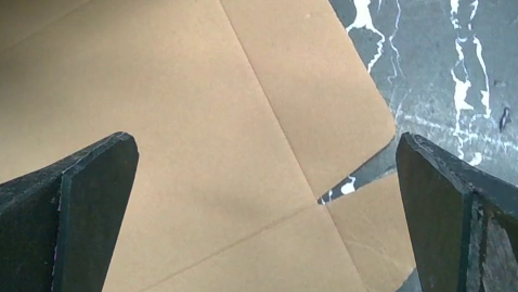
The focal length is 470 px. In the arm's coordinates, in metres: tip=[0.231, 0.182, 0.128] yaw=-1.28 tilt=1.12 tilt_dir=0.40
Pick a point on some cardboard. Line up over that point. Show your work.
Cardboard: pixel (157, 37)
Going straight down, the gripper lands at: (318, 168)
Error right in the picture ≈ -0.098 m
Error up in the picture ≈ 0.084 m
Picture right, in the arm's axes = (cos(yaw), sin(yaw)) = (cos(-1.28), sin(-1.28)) = (0.287, -0.958)
Picture up, in the arm's axes = (-sin(yaw), cos(yaw)) = (0.958, 0.287)
Move = error right * picture right + error up * picture up = -0.098 * (0.287, -0.958) + 0.084 * (0.958, 0.287) = (0.052, 0.118) m
New position = tip + move = (0.231, 0.182) + (0.052, 0.118) = (0.283, 0.300) m
Distance to move = sqrt(0.052^2 + 0.118^2) = 0.129 m
Lined up before moving (within 0.02 m)? 0.129 >= 0.02, so no
